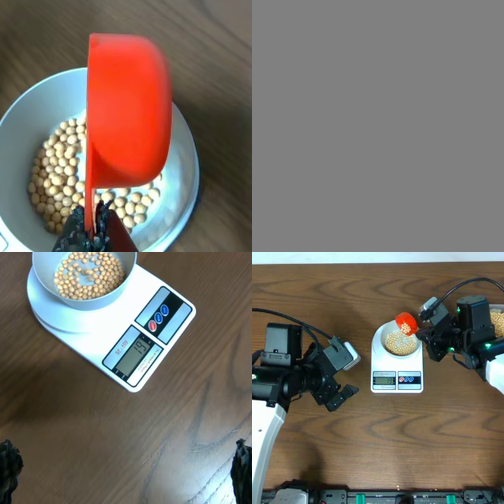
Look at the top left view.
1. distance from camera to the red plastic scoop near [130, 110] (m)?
0.101 meters
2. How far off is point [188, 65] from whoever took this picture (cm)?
29.8 centimeters
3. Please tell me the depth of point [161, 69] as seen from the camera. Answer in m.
0.109 meters
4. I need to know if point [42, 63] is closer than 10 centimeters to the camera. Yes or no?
no
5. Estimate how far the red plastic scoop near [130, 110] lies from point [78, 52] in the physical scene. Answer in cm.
22.3 centimeters
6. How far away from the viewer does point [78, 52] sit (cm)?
30.8 centimeters
